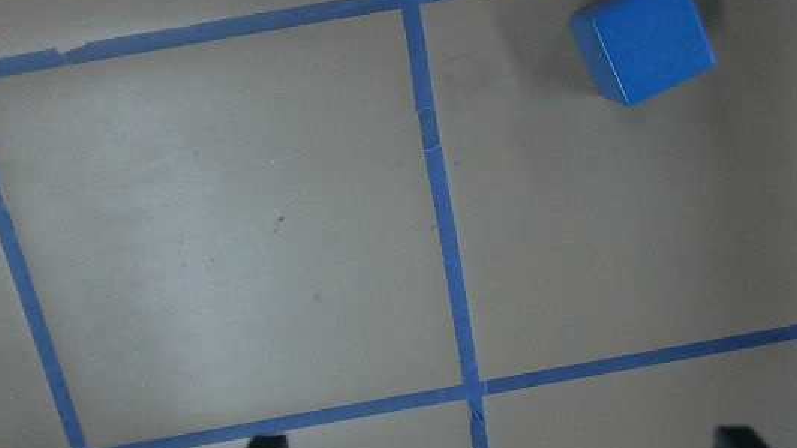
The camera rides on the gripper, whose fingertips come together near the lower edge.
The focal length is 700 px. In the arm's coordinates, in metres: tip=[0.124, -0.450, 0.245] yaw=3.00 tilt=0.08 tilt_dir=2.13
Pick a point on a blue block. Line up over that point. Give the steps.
Blue block: pixel (643, 44)
Going straight down, the gripper lands at: (443, 219)
Error right in the picture ≈ 0.096 m
Error up in the picture ≈ 0.097 m
Picture right, in the arm's axes = (cos(yaw), sin(yaw)) = (cos(3.00), sin(3.00)) = (-0.990, 0.141)
Picture up, in the arm's axes = (-sin(yaw), cos(yaw)) = (-0.141, -0.990)
Move = error right × picture right + error up × picture up = 0.096 × (-0.990, 0.141) + 0.097 × (-0.141, -0.990) = (-0.109, -0.082) m
Goal = tip + move = (0.124, -0.450) + (-0.109, -0.082) = (0.015, -0.532) m
Distance to move = √((-0.109)² + (-0.082)²) = 0.136 m
Lined up before moving (within 0.02 m)? 0.136 ≥ 0.02, so no
